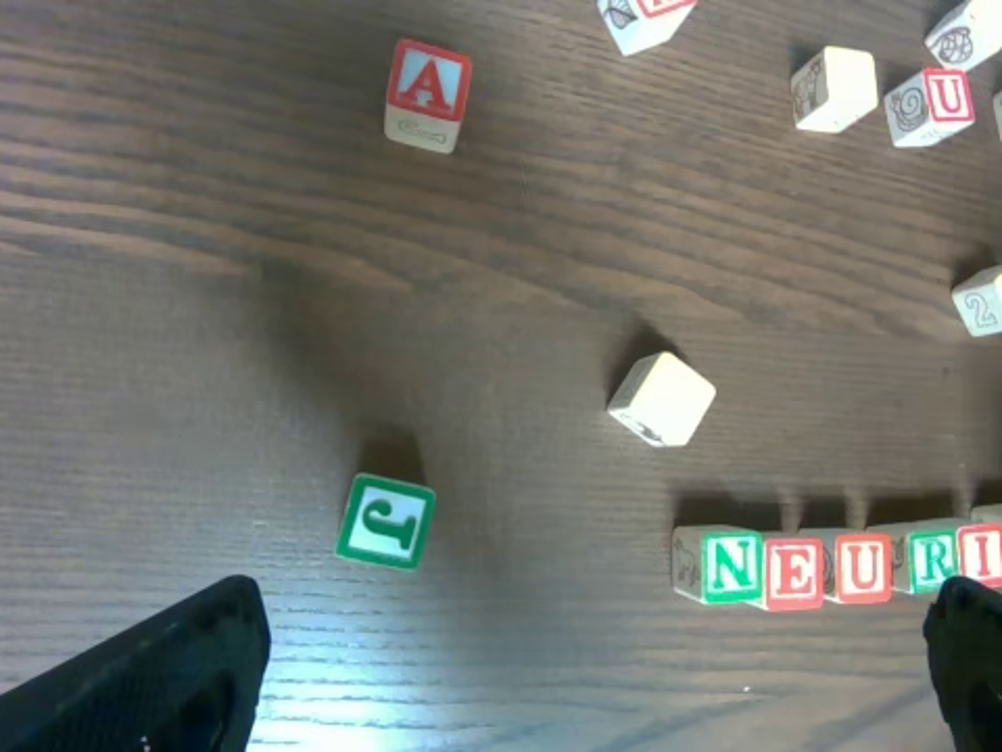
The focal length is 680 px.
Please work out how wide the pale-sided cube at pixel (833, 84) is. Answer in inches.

My estimate is 1.6 in.

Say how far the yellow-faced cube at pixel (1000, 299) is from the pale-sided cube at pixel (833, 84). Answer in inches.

They're about 5.7 in apart.

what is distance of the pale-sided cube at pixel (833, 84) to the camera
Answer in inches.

That's 13.1 in.

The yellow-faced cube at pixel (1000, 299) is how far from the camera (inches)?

14.0 in.

